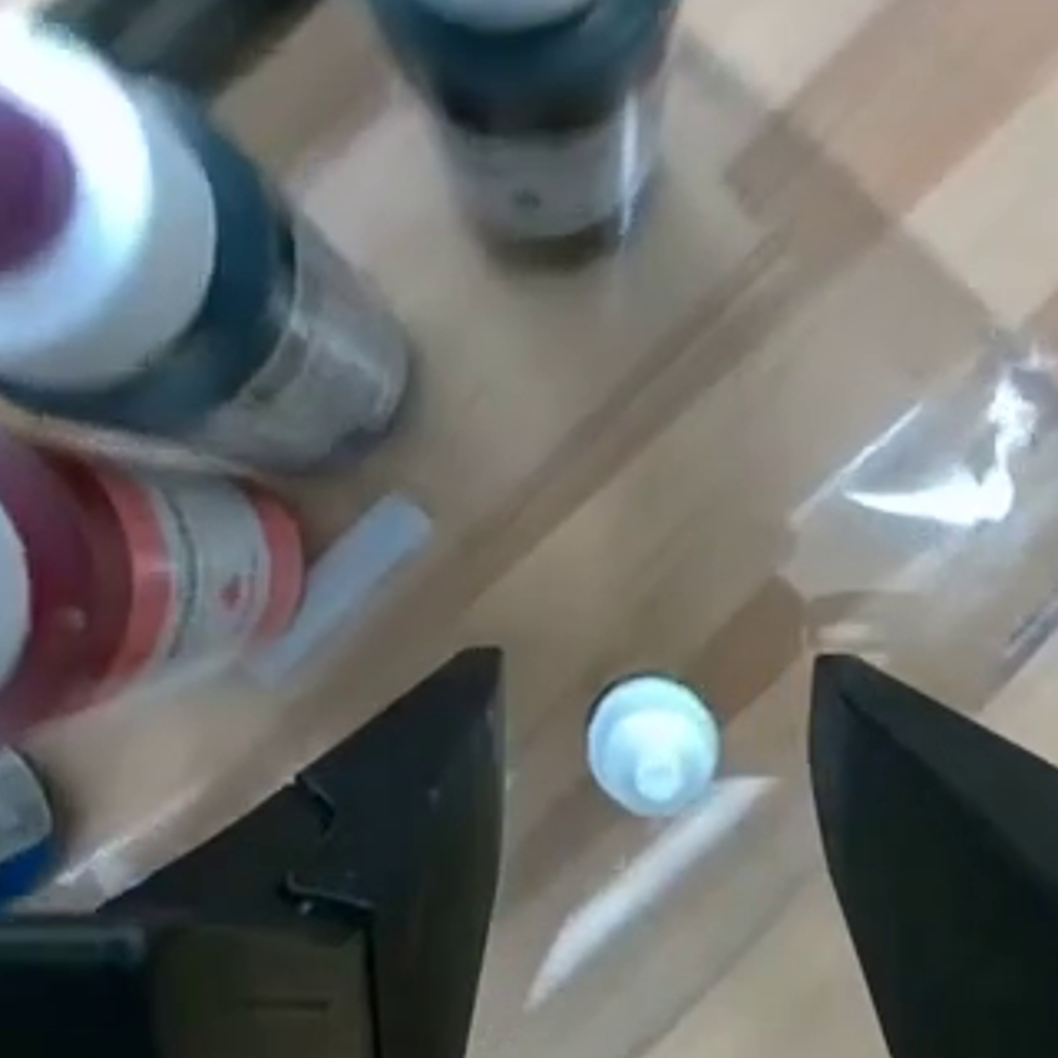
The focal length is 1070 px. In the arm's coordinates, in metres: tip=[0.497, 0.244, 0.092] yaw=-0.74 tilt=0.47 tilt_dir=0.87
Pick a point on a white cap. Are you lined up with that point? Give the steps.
White cap: pixel (649, 729)
Spot straight below the gripper: (661, 694)
Gap right in the image ≈ -0.002 m
Gap up in the image ≈ -0.005 m
Image right, in the arm's axes = (cos(yaw), sin(yaw)) = (cos(-0.74), sin(-0.74)) = (0.738, -0.674)
Image up, in the arm's axes = (-sin(yaw), cos(yaw)) = (0.674, 0.738)
Move = gap right · image right + gap up · image up = -0.002 · (0.738, -0.674) + (-0.005) · (0.674, 0.738) = (-0.005, -0.002) m
Target = tip + move = (0.497, 0.244) + (-0.005, -0.002) = (0.492, 0.242) m
Distance to move = √((-0.005)² + (-0.002)²) = 0.005 m
Lined up (within 0.02 m)? 0.005 < 0.02, so yes
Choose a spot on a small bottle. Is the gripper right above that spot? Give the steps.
Small bottle: pixel (77, 249)
Spot straight below the gripper: (661, 694)
Gap right in the image ≈ -0.050 m
Gap up in the image ≈ 0.038 m
Image right, in the arm's axes = (cos(yaw), sin(yaw)) = (cos(-0.74), sin(-0.74)) = (0.738, -0.674)
Image up, in the arm's axes = (-sin(yaw), cos(yaw)) = (0.674, 0.738)
Move = gap right · image right + gap up · image up = -0.050 · (0.738, -0.674) + 0.038 · (0.674, 0.738) = (-0.011, 0.062) m
Target = tip + move = (0.497, 0.244) + (-0.011, 0.062) = (0.486, 0.306) m
Distance to move = √((-0.011)² + 0.062²) = 0.063 m
Lined up (within 0.02 m)? 0.063 ≥ 0.02, so no
